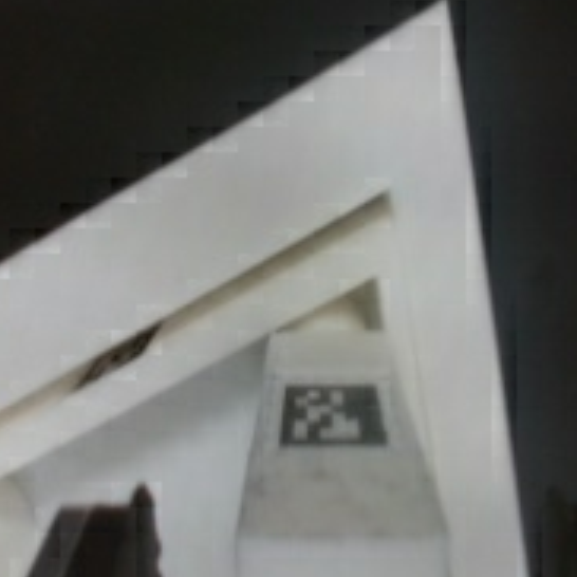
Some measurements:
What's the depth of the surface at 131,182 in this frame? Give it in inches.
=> Roughly 6.3 in
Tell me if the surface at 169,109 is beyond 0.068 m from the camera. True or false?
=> True
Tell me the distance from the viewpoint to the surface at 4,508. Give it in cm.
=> Roughly 16.5 cm
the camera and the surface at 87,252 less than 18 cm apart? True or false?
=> True
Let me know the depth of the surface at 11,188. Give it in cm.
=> Roughly 16.1 cm
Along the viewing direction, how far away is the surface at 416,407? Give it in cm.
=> Roughly 13.4 cm
